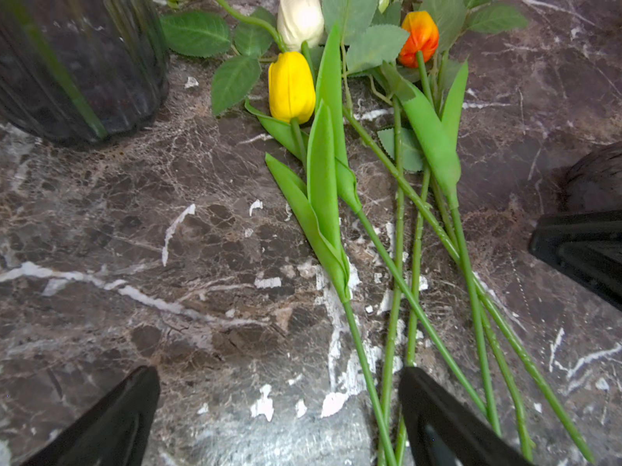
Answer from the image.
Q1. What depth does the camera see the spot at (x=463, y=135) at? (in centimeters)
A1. 26

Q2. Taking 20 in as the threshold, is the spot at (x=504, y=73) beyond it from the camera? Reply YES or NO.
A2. NO.

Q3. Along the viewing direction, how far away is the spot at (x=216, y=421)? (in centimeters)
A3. 15

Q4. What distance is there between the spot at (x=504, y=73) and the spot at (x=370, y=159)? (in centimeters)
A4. 19

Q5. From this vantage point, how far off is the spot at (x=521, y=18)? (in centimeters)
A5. 25

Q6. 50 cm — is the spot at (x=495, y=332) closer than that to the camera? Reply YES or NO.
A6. YES.

